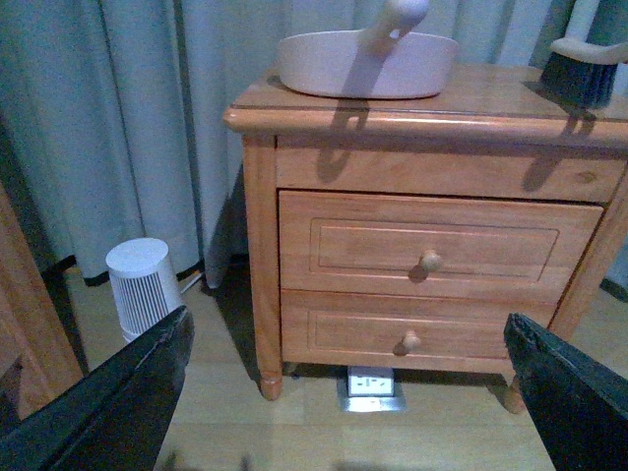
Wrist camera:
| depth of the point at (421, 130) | 38.4 centimeters |
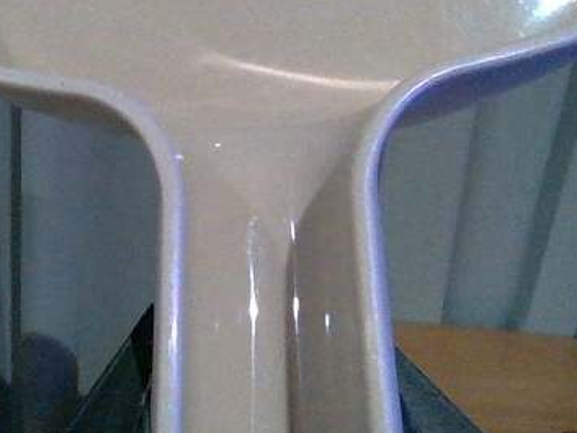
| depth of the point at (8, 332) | 69.5 centimeters |
